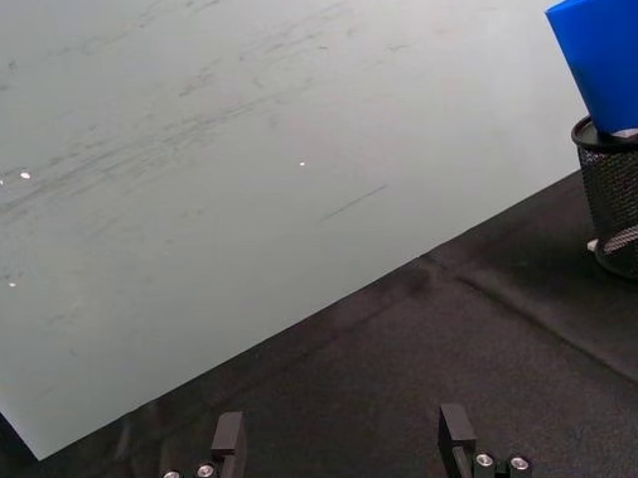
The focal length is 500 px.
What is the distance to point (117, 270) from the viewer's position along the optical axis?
666 millimetres

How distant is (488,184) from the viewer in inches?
32.36

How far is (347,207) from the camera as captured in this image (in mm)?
748

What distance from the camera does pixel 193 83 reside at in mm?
625

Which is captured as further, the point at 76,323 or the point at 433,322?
the point at 76,323

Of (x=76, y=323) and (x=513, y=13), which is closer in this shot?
(x=76, y=323)

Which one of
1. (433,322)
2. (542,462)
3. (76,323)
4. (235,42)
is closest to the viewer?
(542,462)

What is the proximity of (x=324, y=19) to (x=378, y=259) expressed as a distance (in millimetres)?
365

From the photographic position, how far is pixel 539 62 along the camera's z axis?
78.2 centimetres

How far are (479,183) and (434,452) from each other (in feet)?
2.008

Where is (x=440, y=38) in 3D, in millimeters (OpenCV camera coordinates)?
(177, -292, 715)

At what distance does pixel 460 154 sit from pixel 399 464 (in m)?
0.599

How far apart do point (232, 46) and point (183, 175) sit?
17.9 centimetres

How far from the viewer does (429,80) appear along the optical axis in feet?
2.393

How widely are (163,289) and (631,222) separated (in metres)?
0.571

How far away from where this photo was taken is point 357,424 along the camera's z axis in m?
0.315

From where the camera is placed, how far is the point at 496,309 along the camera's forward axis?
0.358 m

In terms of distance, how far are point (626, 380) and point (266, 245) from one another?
1.711 ft

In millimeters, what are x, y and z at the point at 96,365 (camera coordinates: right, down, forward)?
(-311, 176, 697)

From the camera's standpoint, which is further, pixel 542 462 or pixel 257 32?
pixel 257 32

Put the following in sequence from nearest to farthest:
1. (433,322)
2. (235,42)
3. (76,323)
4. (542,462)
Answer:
(542,462) < (433,322) < (235,42) < (76,323)

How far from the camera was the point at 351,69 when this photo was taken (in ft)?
2.250

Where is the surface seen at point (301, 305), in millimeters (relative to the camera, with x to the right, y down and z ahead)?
(-26, 103, 775)
